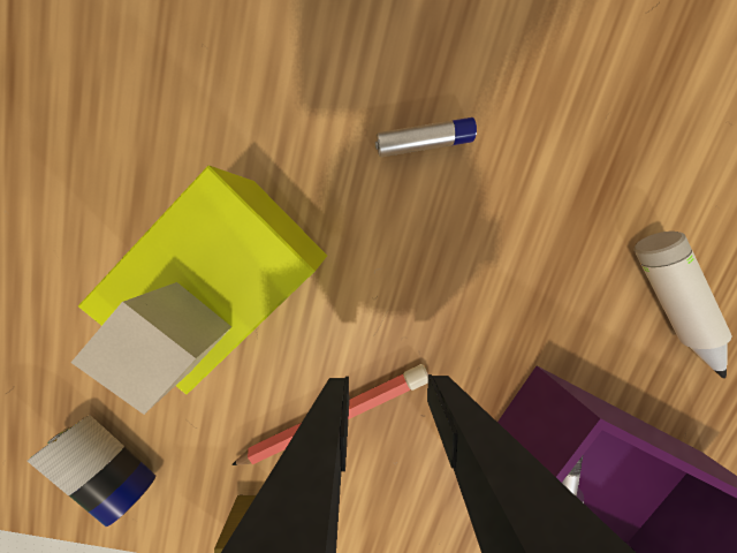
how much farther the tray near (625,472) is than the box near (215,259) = 76 mm.
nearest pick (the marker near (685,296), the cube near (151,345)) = The cube.
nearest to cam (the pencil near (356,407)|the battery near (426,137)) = The battery.
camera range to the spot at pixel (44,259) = 145 mm.
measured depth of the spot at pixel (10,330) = 151 mm.
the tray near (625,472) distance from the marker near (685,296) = 115 mm.
